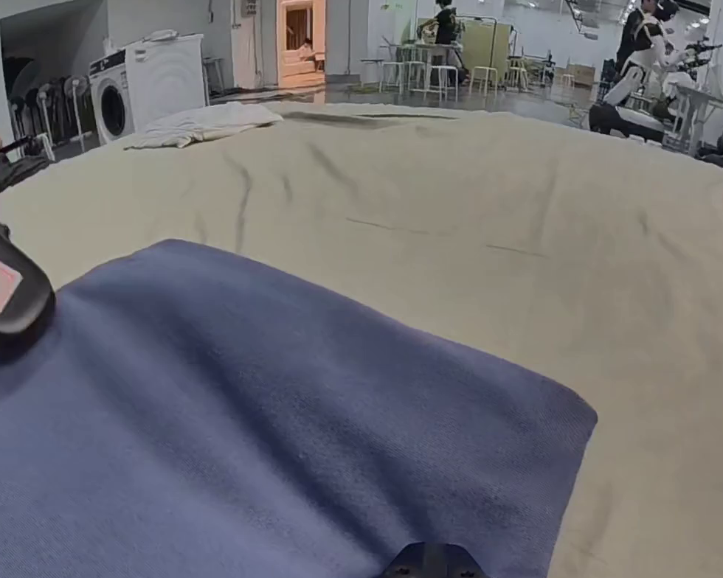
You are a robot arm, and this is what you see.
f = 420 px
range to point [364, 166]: 1.8 feet
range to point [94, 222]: 1.6 feet
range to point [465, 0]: 18.3 feet
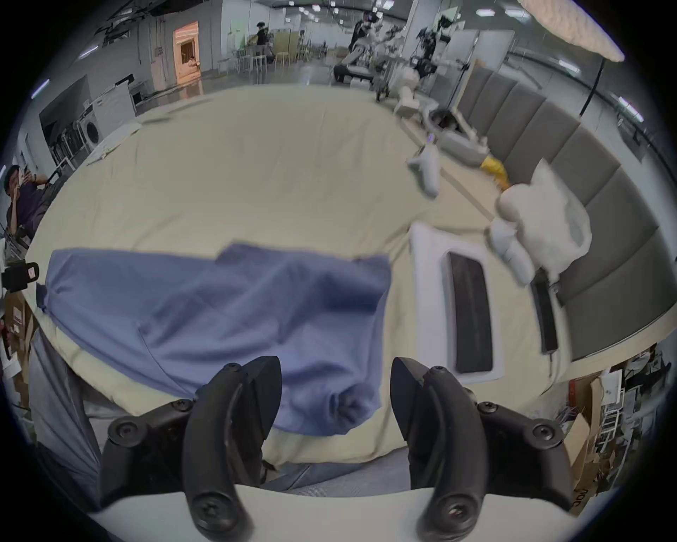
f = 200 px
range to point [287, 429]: 0.4 feet
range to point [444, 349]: 0.6 feet
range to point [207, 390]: 0.2 feet
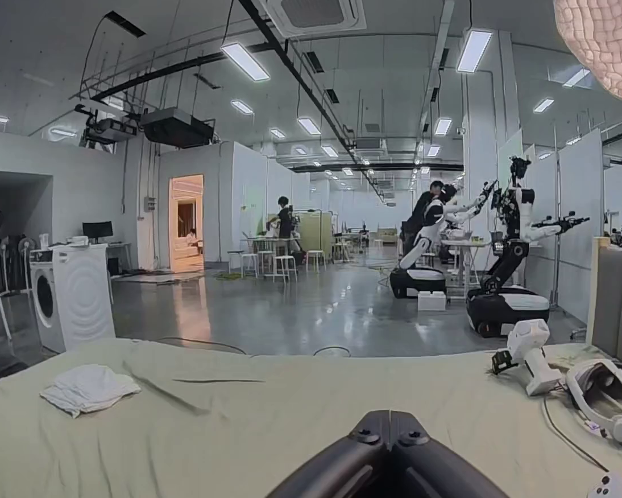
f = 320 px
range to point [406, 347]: 7.5 feet
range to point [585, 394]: 1.7 feet
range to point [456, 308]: 10.6 feet
